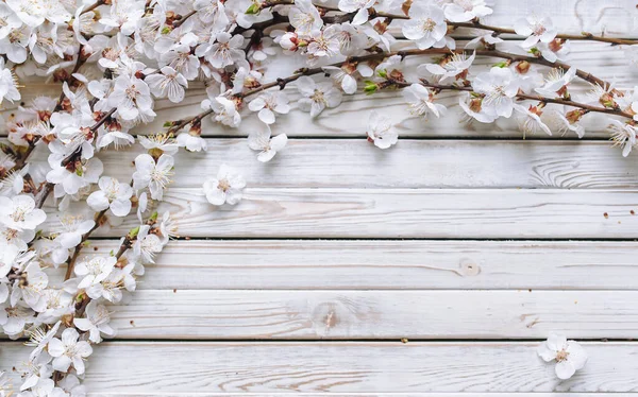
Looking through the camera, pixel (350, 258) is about 20.1 inches away.
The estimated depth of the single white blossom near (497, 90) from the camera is 19.5 inches.
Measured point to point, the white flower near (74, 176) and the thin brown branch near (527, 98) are 9.7 inches apart.
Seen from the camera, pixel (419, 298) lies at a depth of 20.1 inches.
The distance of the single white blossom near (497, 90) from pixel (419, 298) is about 4.8 inches.
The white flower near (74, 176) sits 19.5 inches from the camera.
